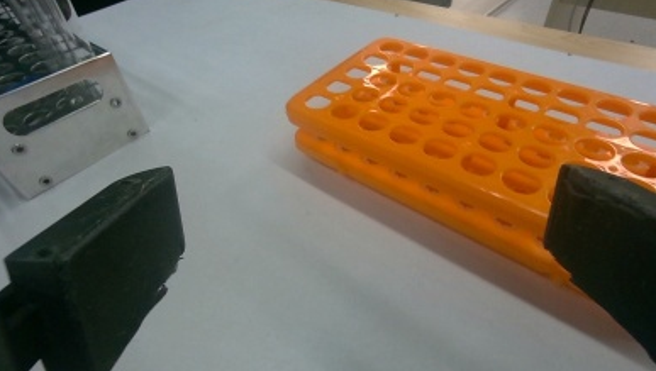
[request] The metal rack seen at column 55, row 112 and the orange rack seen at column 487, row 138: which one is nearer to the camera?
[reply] the orange rack
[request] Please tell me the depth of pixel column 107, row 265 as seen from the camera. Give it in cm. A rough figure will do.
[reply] 6 centimeters
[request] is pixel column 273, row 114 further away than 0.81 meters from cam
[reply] no
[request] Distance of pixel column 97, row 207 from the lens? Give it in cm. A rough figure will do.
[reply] 7 centimeters
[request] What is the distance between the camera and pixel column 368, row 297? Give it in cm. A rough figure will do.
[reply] 20 centimeters
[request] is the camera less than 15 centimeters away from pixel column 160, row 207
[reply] yes
